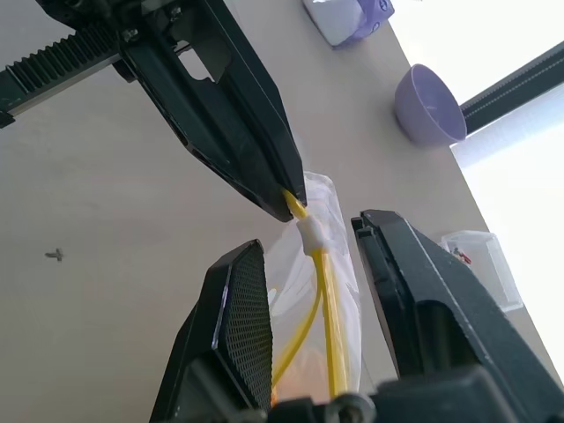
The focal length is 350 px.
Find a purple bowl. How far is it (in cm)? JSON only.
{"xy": [437, 105], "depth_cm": 58.3}
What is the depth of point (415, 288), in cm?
6.1
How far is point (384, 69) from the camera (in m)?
0.625
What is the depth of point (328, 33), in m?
0.488
